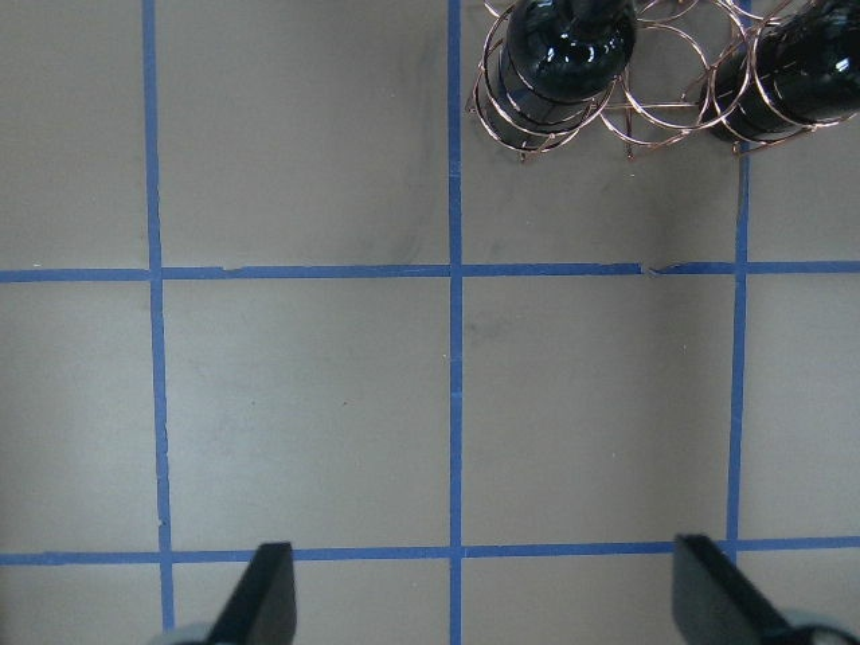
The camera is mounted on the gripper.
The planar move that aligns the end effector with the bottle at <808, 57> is 0.20 m to the right and 0.19 m up.
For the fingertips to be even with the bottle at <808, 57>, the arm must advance 0.21 m.
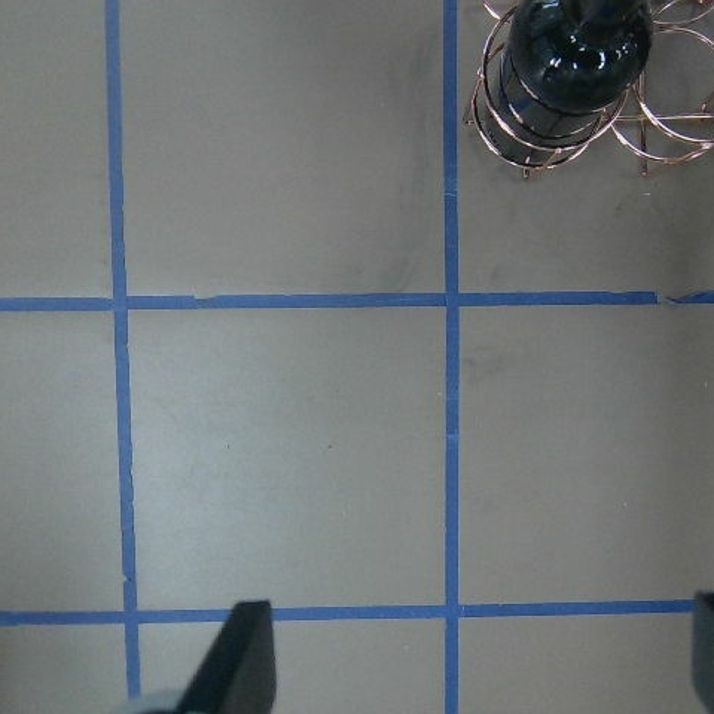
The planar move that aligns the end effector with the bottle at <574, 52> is 0.06 m to the right and 0.19 m up.
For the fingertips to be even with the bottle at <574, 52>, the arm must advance 0.19 m.
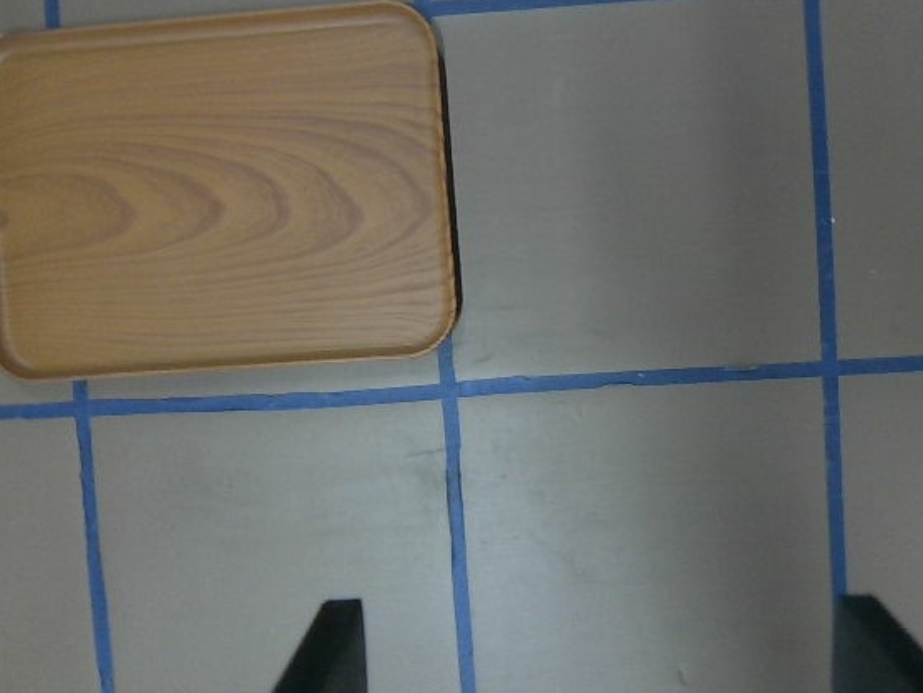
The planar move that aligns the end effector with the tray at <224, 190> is 0.21 m to the left and 0.12 m up.
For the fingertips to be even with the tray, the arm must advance 0.35 m.
